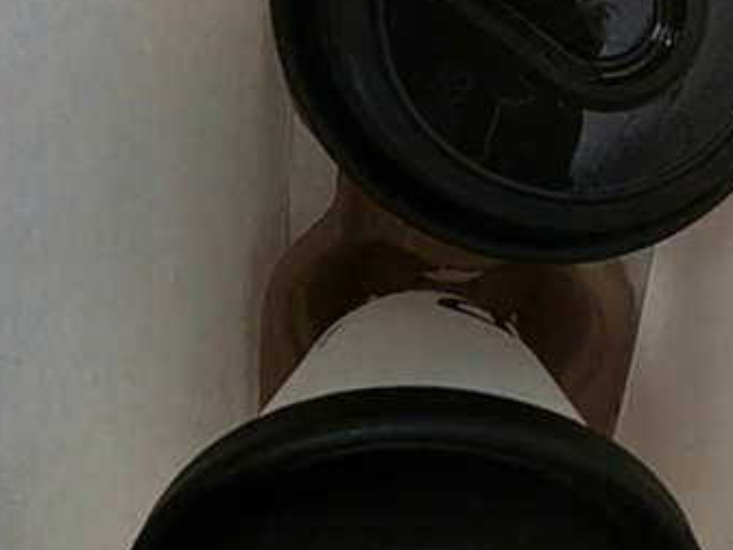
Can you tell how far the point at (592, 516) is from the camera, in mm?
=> 81 millimeters
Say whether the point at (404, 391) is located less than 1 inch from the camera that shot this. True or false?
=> False
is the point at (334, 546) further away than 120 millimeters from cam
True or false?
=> False
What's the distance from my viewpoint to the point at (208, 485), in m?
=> 0.086 meters
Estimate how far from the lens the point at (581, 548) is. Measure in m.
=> 0.075 meters
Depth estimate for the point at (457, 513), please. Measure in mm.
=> 75 millimeters
